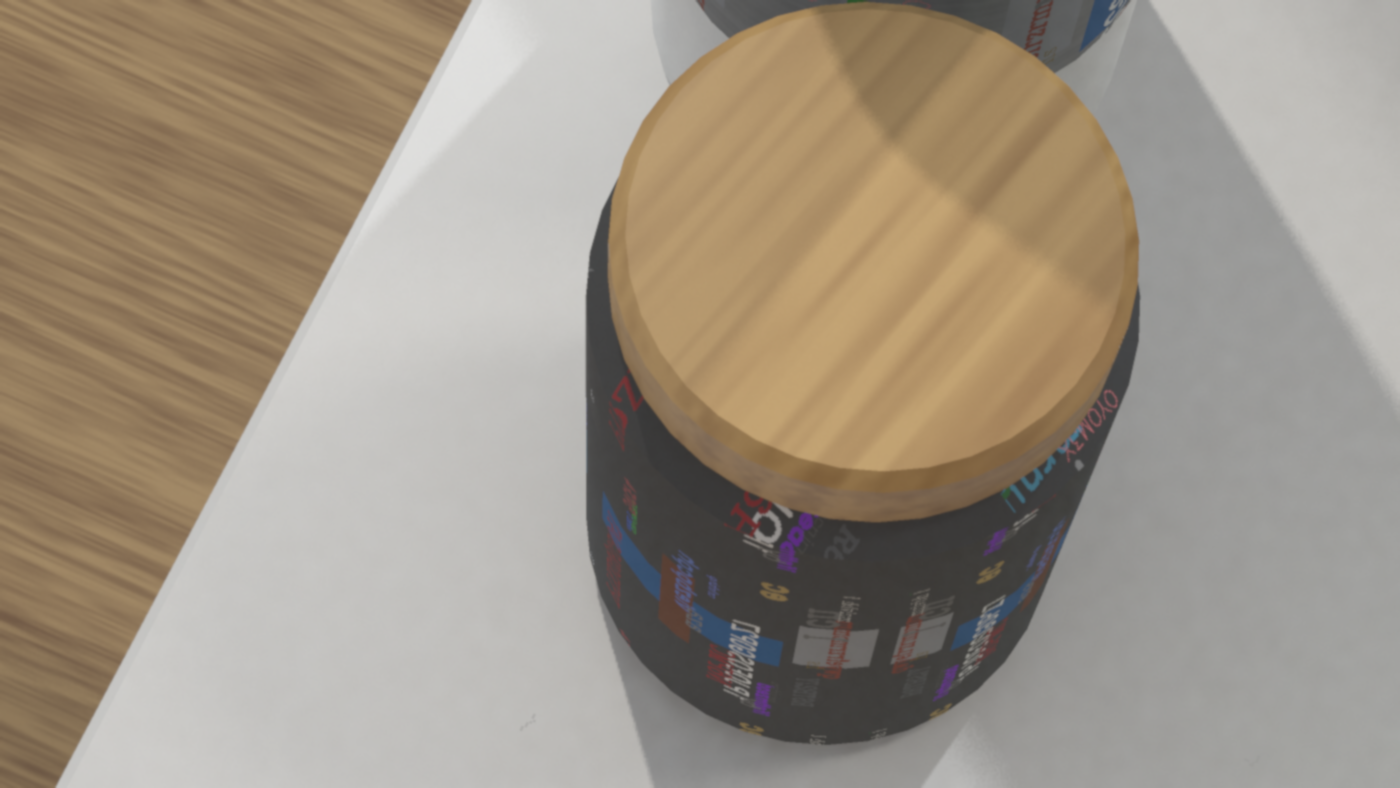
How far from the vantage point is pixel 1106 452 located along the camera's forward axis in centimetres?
53.3

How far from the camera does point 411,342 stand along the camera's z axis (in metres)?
0.536

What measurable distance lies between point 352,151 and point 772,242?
91.7 cm

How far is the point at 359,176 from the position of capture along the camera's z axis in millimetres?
1320

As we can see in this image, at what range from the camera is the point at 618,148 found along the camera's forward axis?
0.549 metres

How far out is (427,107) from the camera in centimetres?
55.0

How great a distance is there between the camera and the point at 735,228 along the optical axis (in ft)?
1.378

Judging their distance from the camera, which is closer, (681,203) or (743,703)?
(681,203)

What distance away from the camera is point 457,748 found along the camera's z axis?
514 mm

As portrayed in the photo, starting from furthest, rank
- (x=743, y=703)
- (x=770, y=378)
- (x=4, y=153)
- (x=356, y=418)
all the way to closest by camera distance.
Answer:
(x=4, y=153) → (x=356, y=418) → (x=743, y=703) → (x=770, y=378)

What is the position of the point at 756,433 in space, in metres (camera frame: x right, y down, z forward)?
(0.007, 0.005, 0.411)

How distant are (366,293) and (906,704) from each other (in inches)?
4.31

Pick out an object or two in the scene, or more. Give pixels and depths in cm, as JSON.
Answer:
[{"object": "jar", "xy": [850, 366], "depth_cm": 41.4}]

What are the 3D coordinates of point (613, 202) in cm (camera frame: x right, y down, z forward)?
(-1.0, -2.3, 42.3)

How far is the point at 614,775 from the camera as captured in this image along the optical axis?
513mm

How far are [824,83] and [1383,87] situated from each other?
6.30 inches

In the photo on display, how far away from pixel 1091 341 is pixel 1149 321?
5.00 inches

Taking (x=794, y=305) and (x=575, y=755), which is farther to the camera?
(x=575, y=755)
